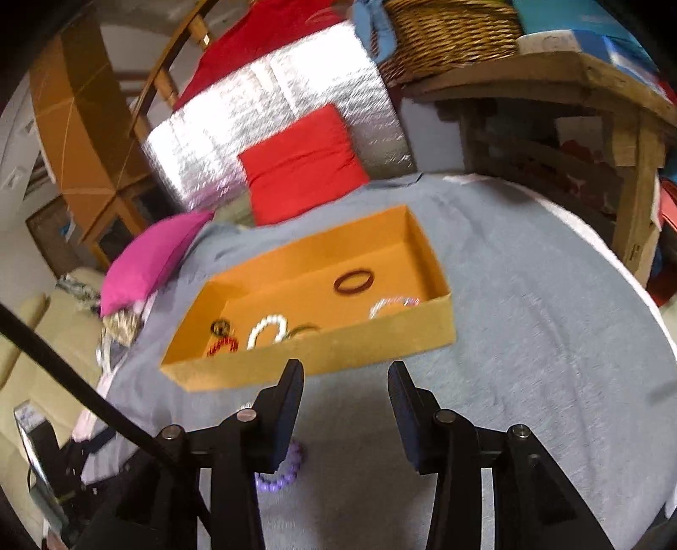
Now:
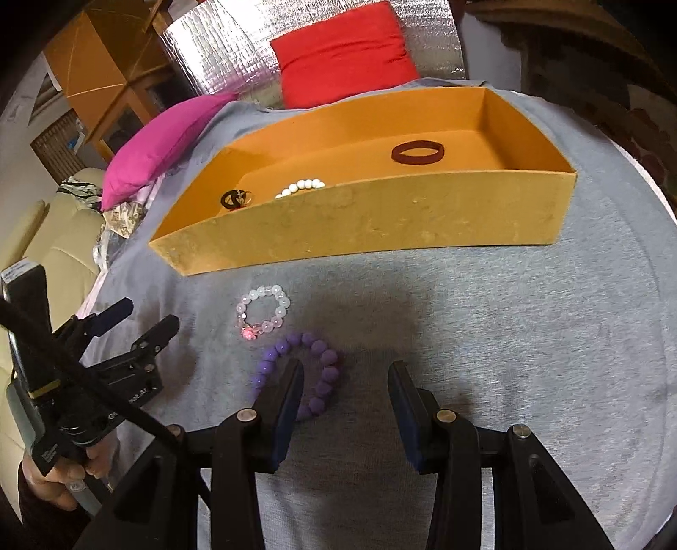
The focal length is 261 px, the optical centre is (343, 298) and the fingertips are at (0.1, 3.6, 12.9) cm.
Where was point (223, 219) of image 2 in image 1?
[216, 358]
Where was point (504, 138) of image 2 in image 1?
[422, 253]
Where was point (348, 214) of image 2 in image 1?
[305, 352]
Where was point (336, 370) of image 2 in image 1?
[299, 456]
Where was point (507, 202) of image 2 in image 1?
[401, 331]
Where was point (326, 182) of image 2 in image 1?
[287, 318]
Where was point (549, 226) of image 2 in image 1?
[442, 333]
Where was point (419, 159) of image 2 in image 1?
[354, 289]
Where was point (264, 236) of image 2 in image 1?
[246, 369]
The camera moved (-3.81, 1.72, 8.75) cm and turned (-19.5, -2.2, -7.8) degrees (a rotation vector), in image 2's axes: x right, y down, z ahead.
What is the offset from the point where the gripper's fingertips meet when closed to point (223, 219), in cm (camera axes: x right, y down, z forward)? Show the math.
In image 1: (216, 358)
Lens distortion: too large to triangulate
Estimated depth ~ 17.4 cm
Right of the camera ~ -9.0 cm
Down from the camera ~ -5.9 cm
Offset = (right, down, depth) - fingertips = (-9.0, -5.9, 17.4) - (0.1, 3.6, 12.9) = (-9.1, -9.5, 4.5) cm
Between the fingers? no
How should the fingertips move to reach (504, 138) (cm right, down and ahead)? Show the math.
In image 1: (422, 253)
Lens distortion: too large to triangulate
Estimated depth ~ 19.1 cm
Right of the camera ~ 16.5 cm
Down from the camera ~ -16.3 cm
Offset = (right, down, depth) - fingertips = (16.5, -16.3, 19.1) - (0.1, 3.6, 12.9) = (16.4, -19.9, 6.2) cm
Between the fingers? no
